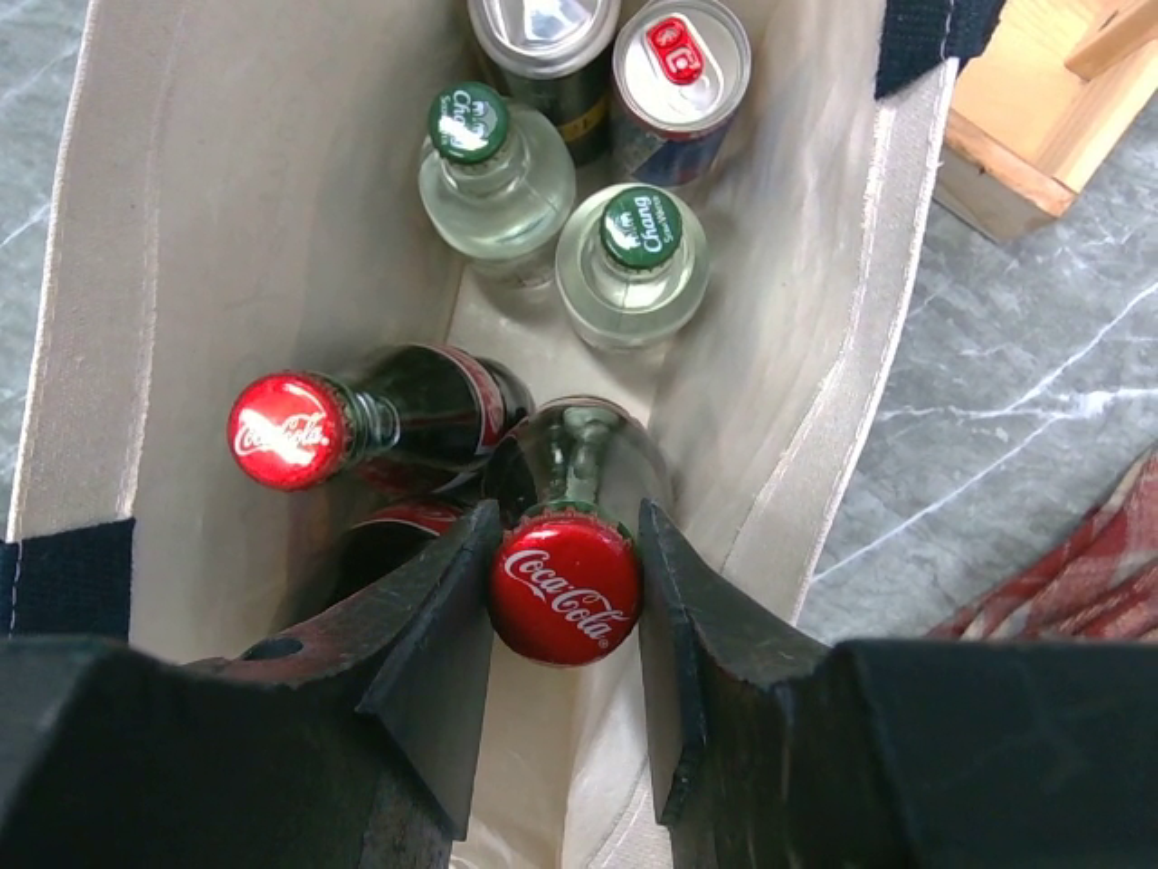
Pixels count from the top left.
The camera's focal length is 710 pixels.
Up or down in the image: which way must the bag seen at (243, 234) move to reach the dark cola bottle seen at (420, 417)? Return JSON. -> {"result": "down"}
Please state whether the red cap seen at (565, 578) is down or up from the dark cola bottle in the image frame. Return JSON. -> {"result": "down"}
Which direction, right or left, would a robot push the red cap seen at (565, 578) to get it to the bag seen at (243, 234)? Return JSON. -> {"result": "left"}
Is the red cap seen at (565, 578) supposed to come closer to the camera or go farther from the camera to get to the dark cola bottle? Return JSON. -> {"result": "farther"}
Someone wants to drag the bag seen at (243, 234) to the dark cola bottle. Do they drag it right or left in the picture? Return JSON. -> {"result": "right"}
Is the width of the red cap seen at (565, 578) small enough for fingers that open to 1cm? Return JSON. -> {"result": false}
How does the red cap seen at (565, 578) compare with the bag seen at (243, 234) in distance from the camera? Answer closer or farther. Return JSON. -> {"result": "closer"}
